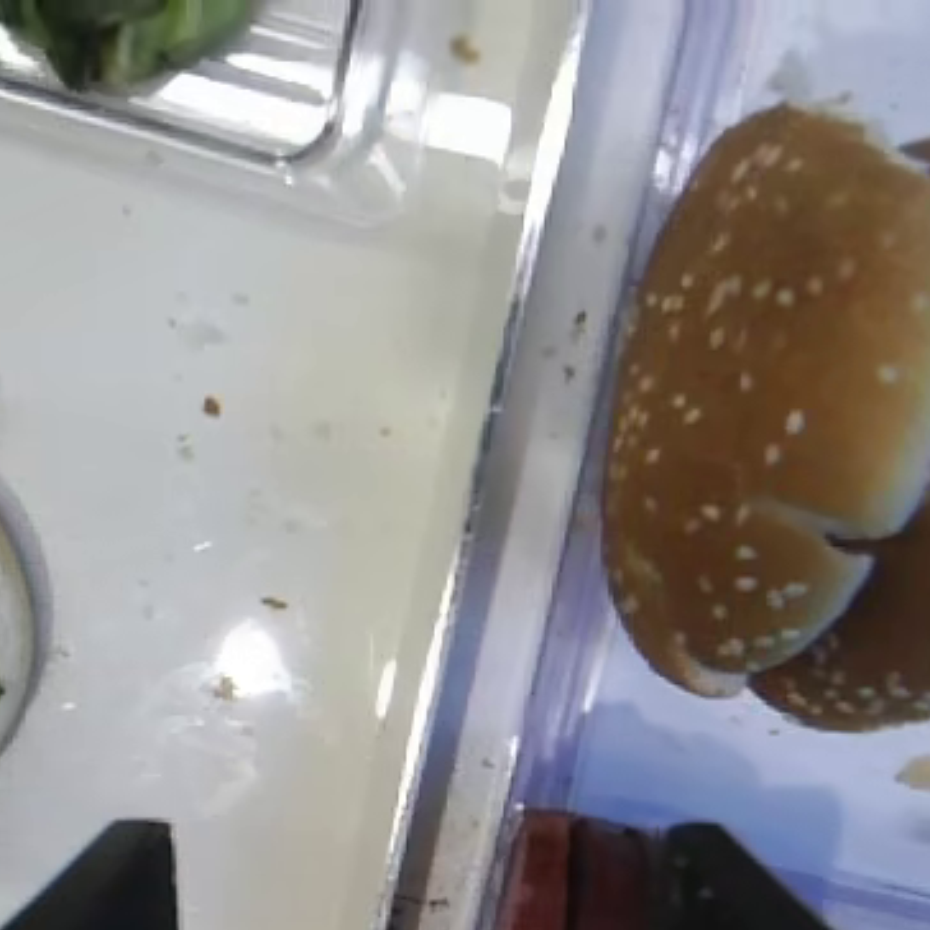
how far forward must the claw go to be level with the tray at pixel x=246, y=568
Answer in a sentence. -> Counting only the direction the gripper points, the tray at pixel x=246, y=568 is ahead of the jaw tips by 138 millimetres.
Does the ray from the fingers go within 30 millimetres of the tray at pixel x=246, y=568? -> no
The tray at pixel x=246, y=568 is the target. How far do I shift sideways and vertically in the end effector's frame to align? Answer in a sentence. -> Aligning the claw with the tray at pixel x=246, y=568 in the gripper's frame takes 35 millimetres to the left and 26 millimetres down.
